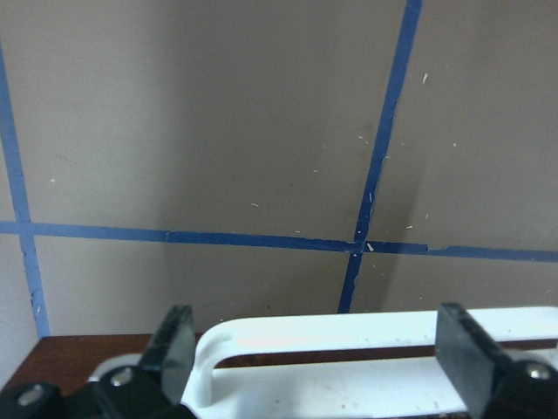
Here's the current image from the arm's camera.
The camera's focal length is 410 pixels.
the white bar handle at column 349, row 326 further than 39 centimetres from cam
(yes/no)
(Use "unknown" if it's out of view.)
no
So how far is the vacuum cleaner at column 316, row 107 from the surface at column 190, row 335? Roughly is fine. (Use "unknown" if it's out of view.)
unknown
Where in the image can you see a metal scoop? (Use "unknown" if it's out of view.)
unknown
